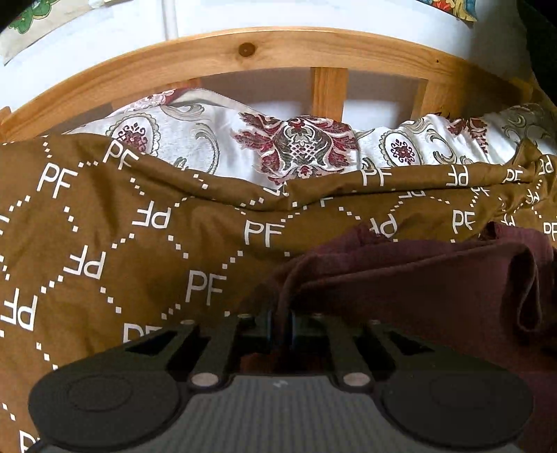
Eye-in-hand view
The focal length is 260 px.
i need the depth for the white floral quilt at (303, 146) About 29.9 centimetres from the camera.
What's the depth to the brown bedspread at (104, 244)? The depth is 17.3 centimetres.
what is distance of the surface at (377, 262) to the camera 17.2 centimetres, roughly.
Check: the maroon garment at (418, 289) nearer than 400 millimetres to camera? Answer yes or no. Yes
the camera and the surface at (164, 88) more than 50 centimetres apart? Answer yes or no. No
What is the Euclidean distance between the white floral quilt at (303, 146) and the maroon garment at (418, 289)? It's about 21.3 centimetres.
